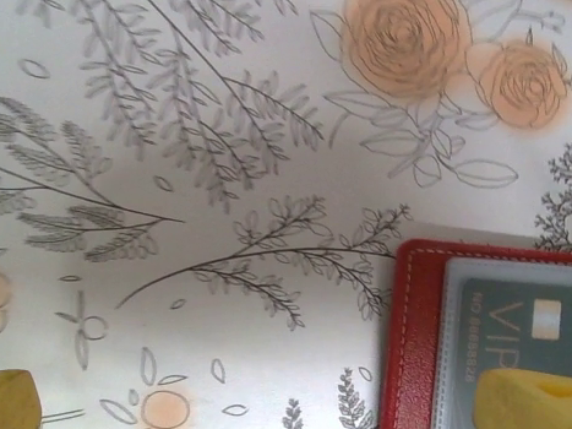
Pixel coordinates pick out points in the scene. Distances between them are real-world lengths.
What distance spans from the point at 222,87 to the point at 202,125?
0.012 m

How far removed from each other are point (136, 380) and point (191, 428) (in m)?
0.021

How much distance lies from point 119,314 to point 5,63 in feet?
0.249

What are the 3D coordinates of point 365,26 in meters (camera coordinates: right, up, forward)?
(0.024, 0.056, 0.143)

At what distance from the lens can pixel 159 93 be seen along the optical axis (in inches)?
5.23

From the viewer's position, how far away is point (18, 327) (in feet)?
0.413

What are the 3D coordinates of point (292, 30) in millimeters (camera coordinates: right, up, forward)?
(2, 54, 139)

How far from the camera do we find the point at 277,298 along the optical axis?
0.450ft

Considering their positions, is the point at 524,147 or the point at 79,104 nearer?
the point at 79,104

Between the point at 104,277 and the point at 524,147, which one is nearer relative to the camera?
the point at 104,277

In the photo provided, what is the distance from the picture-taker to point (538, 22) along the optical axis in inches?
5.96

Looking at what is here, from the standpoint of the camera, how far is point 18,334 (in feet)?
0.413

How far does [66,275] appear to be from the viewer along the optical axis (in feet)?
0.420

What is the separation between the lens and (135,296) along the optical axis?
0.430 feet

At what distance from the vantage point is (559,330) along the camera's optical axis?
141 mm

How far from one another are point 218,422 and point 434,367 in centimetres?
6.4

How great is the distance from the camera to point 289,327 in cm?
13.7

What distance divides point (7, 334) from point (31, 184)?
0.135 feet

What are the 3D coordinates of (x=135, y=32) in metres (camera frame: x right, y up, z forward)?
(-0.043, 0.051, 0.132)

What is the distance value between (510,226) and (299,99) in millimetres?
75
